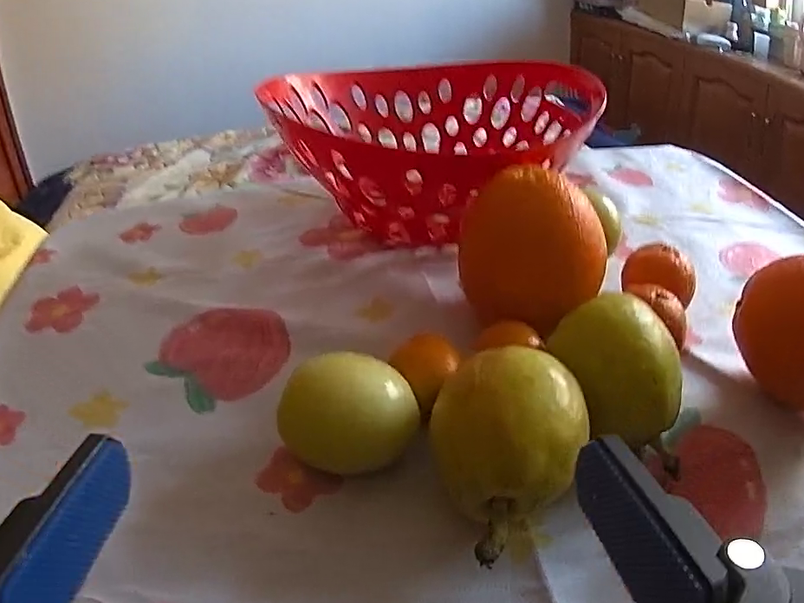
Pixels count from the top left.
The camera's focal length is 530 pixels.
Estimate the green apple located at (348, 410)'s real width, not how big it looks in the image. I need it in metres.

Just about 0.052 m.

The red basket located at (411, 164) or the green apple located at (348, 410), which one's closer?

Should be the green apple.

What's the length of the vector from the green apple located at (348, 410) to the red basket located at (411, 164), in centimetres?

Just about 14.3 cm.

